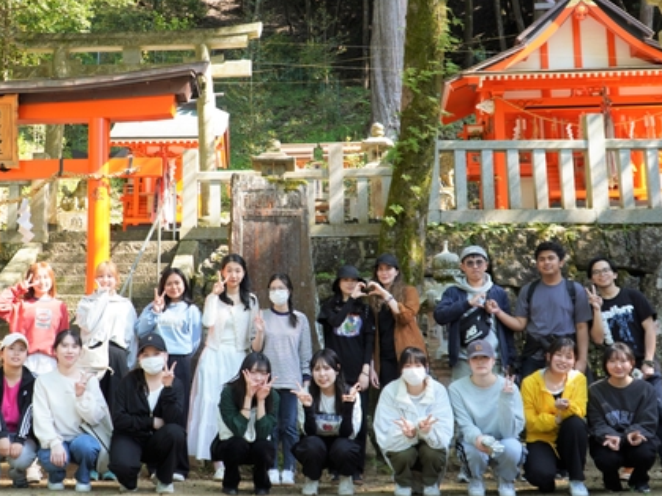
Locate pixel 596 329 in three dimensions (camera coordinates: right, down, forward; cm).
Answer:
(178, 55, 563)

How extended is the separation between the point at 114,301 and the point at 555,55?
891cm

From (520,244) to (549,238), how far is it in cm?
27

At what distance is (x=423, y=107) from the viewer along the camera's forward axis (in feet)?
22.9

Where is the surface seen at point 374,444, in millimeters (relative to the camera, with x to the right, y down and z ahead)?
(315, 1443, 6101)

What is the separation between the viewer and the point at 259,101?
22022mm

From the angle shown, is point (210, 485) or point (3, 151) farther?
point (3, 151)

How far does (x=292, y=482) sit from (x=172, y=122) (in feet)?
35.2

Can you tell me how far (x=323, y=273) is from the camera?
26.4ft

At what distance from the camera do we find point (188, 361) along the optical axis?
5.62m

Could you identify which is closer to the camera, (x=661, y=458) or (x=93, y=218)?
(x=661, y=458)

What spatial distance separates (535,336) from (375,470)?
152cm

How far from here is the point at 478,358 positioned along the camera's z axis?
4.99m

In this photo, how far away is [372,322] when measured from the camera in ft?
18.3

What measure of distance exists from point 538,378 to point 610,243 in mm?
3383

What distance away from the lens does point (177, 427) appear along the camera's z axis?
16.0ft

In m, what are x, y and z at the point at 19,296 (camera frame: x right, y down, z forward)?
(-2.23, 0.35, 5.83)

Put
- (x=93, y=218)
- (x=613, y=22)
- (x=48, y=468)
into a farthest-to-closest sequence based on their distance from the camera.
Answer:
1. (x=613, y=22)
2. (x=93, y=218)
3. (x=48, y=468)

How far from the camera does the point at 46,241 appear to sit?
8.67 m

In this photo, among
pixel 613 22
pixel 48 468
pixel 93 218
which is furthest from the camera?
pixel 613 22

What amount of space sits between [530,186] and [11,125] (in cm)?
745

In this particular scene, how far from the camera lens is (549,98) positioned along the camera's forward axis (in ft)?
41.8

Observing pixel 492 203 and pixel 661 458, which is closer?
pixel 661 458
